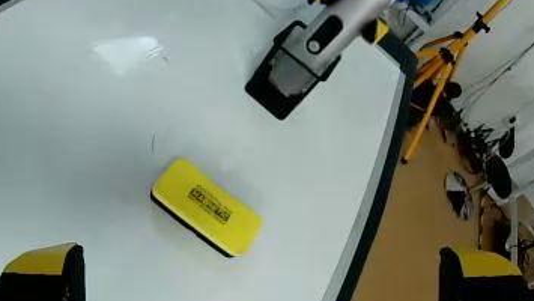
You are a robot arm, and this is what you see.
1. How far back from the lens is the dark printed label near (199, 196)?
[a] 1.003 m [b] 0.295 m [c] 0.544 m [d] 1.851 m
[b]
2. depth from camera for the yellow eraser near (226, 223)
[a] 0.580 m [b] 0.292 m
[b]
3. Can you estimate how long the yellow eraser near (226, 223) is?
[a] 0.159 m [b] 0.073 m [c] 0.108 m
[c]
